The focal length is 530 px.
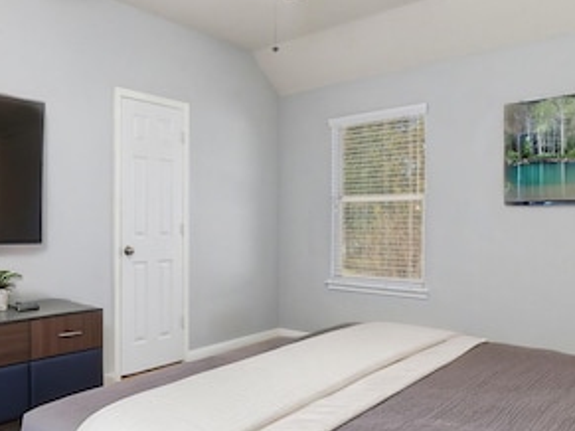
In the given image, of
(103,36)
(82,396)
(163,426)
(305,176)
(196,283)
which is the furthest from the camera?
(305,176)

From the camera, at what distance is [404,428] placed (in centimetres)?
156

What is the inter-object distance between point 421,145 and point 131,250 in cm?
253

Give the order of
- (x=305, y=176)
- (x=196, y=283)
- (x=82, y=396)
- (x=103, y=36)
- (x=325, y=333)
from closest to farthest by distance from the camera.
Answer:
(x=82, y=396), (x=325, y=333), (x=103, y=36), (x=196, y=283), (x=305, y=176)

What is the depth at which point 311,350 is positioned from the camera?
225 centimetres

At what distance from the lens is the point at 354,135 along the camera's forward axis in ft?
16.4

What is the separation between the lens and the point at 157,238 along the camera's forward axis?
4.12 metres

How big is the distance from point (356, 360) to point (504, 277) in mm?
2463

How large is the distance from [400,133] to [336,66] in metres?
0.83

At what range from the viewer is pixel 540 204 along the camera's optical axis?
4.05 m

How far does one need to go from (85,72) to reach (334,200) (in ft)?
8.23

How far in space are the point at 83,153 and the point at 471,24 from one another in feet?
9.74

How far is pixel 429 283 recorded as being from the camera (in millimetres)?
4526

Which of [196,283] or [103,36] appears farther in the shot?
[196,283]

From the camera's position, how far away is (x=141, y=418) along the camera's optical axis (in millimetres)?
1459

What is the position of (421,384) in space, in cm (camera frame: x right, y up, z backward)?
(48, -62, -199)

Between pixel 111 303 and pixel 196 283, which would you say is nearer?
pixel 111 303

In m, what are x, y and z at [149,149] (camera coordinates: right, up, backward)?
(-1.10, 0.52, -4.06)

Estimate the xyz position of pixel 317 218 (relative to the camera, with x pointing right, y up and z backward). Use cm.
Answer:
(25, -3, -516)

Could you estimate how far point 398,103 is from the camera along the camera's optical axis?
469 centimetres

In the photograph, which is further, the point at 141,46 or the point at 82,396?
the point at 141,46

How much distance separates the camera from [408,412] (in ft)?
5.55

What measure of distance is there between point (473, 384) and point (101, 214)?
8.84 feet
